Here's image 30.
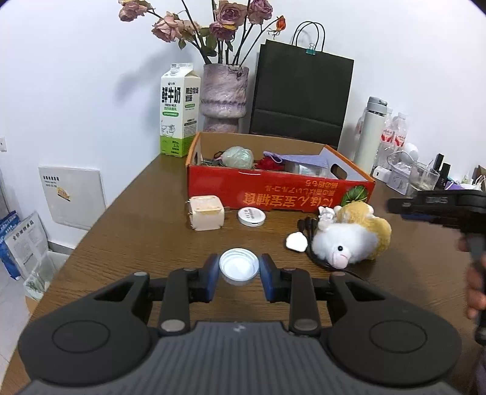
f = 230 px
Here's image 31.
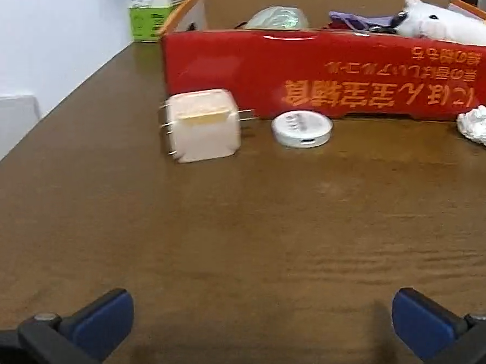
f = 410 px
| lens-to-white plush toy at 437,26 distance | 26.3cm |
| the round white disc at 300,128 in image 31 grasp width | 4.0cm |
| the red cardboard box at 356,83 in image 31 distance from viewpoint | 28.0cm |
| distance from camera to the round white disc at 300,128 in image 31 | 27.2cm |
